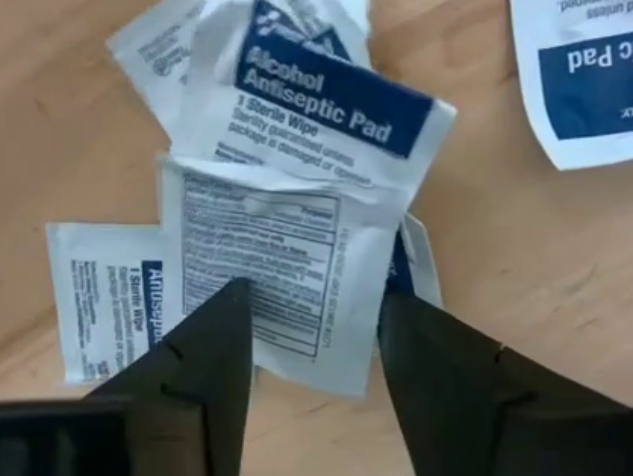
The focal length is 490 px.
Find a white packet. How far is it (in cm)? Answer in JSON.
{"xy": [289, 231], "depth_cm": 10.1}
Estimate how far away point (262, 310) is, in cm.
10.8
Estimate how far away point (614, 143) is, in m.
0.09
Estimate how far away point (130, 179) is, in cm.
11.3
